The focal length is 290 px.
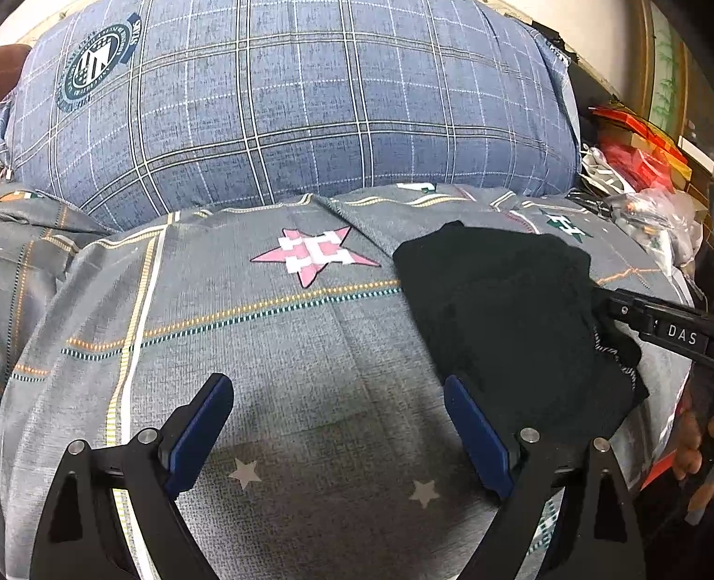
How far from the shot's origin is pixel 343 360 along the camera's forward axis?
169 millimetres

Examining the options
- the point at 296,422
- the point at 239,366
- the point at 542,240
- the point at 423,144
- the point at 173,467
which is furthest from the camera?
the point at 423,144

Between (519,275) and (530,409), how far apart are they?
3.24 inches

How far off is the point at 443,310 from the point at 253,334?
0.398ft

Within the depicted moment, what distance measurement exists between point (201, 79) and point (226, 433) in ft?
1.320

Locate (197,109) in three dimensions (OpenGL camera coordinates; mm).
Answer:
(-202, 237, -276)

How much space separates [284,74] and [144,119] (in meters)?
0.199

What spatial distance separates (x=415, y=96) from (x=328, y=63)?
144 millimetres

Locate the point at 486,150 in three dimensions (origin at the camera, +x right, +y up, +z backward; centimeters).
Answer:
(24.1, 25.4, -44.3)

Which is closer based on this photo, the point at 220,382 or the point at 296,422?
the point at 220,382

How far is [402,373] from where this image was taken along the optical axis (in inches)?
6.53

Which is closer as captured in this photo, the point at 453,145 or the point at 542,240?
the point at 542,240

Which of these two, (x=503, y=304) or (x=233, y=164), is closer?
(x=503, y=304)

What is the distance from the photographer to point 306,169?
1.219 ft

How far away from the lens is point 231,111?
0.968ft

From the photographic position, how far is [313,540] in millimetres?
93

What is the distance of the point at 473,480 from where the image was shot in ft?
0.390

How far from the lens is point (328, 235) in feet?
0.907

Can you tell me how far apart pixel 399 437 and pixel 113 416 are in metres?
0.174

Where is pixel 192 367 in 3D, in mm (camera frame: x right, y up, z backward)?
(-103, -49, -155)

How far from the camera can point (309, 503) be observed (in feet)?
0.352

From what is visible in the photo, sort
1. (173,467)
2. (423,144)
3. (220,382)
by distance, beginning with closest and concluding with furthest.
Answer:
(173,467)
(220,382)
(423,144)

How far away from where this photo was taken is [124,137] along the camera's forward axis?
24.6 centimetres
